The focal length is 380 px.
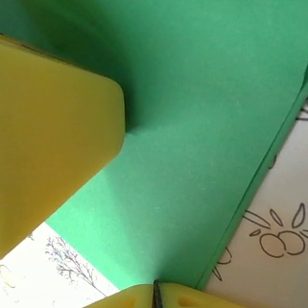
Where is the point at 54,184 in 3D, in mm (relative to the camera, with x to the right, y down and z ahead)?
(-17, 5, 64)

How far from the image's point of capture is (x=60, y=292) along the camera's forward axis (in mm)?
128

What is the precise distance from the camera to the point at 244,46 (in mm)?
64

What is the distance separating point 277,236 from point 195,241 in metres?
0.02

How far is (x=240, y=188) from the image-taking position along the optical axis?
0.07 m

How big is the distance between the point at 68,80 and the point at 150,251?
49 millimetres

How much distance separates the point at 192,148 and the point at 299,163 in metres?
0.02

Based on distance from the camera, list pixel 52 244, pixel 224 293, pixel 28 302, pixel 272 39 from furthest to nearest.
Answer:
1. pixel 28 302
2. pixel 52 244
3. pixel 224 293
4. pixel 272 39

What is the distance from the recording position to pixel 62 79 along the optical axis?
0.203ft

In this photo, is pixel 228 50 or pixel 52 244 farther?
pixel 52 244

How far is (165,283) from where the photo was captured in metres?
0.09

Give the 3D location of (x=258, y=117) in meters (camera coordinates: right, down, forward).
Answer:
(0.018, -0.006, 0.066)

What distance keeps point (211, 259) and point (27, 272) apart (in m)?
0.09

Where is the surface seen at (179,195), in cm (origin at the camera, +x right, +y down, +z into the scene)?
(0.6, 0.9, 8.2)

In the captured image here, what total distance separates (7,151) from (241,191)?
0.04m

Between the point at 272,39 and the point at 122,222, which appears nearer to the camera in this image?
the point at 272,39

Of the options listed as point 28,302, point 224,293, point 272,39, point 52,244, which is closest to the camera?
point 272,39

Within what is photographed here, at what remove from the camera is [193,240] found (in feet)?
0.27

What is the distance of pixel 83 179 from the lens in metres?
0.07

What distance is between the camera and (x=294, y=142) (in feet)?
0.21

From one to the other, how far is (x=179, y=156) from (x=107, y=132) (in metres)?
0.02

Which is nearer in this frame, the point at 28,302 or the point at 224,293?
the point at 224,293

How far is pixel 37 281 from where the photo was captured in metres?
0.14
